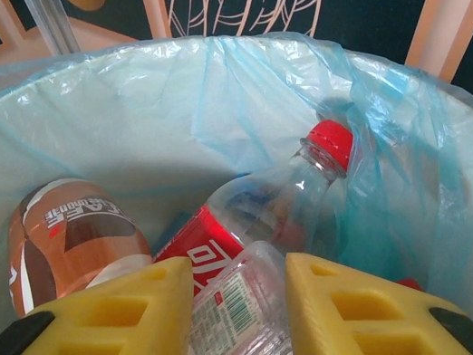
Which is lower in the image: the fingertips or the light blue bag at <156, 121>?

the fingertips

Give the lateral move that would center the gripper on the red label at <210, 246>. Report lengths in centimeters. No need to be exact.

left 1 cm

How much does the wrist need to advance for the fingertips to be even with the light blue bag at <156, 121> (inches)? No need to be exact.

5 in

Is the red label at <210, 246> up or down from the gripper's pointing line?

down

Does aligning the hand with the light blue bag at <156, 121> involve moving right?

nope

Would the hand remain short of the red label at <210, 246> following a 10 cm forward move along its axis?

nope

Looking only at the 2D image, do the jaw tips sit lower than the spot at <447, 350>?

nope

